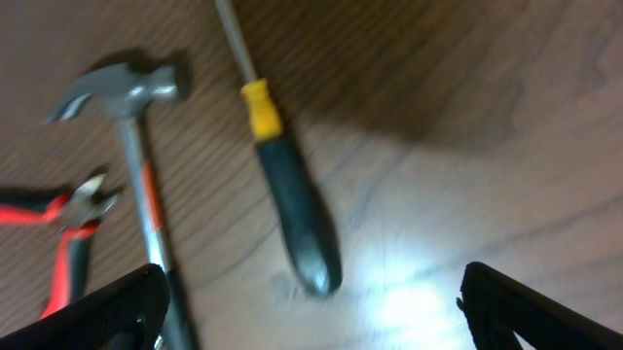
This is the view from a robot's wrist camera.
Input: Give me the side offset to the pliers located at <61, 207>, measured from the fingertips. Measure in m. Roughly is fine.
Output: 0.12 m left.
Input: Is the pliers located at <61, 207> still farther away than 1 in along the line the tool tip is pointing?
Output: Yes.
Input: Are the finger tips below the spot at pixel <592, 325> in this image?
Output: No.
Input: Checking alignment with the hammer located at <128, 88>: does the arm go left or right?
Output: Left.
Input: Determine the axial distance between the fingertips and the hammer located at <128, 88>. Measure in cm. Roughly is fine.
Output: 6 cm.
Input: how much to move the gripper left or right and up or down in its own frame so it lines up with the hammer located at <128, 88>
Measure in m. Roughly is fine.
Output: 0.08 m left; 0.05 m up.
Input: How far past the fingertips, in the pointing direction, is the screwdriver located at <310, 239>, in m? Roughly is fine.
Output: 0.04 m.
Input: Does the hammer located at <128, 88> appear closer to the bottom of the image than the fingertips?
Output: No.
